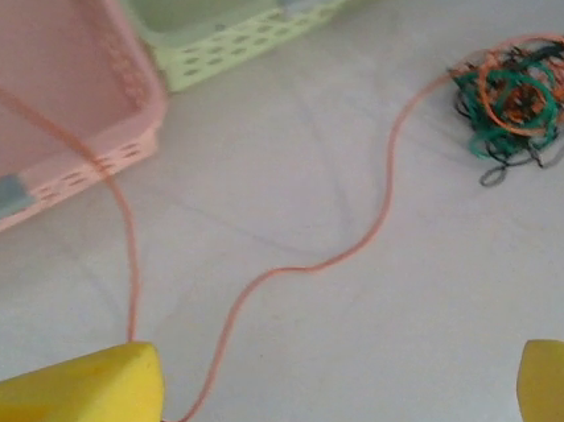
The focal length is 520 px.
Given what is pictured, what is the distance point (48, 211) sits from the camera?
0.941 ft

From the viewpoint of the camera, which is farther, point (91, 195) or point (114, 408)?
point (91, 195)

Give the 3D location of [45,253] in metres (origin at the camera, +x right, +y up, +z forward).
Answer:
(-0.122, -0.022, 0.283)

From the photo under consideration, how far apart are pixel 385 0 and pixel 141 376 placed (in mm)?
314

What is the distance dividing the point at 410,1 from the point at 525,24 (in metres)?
0.09

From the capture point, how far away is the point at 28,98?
29.1 centimetres

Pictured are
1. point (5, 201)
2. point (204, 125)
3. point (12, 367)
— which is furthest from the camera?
point (204, 125)

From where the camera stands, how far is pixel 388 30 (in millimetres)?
336

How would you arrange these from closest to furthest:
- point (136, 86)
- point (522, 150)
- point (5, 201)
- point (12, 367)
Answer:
1. point (5, 201)
2. point (136, 86)
3. point (12, 367)
4. point (522, 150)

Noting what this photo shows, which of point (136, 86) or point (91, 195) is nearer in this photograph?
point (136, 86)

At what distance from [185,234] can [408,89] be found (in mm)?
168

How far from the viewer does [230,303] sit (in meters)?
0.29

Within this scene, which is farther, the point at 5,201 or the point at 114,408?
the point at 5,201

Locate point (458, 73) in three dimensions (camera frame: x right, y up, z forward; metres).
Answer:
(0.119, 0.093, 0.336)

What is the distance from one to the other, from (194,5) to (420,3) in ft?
0.50

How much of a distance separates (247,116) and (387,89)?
9.3 centimetres

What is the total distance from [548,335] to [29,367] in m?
0.29

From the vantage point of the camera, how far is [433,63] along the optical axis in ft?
1.10

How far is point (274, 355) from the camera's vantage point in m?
0.29

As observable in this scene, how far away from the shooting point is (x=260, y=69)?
31.8 cm

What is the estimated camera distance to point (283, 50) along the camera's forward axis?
322 millimetres

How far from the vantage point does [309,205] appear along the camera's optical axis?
307mm

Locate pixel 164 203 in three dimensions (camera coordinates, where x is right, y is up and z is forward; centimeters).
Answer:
(-6.5, 0.4, 29.6)
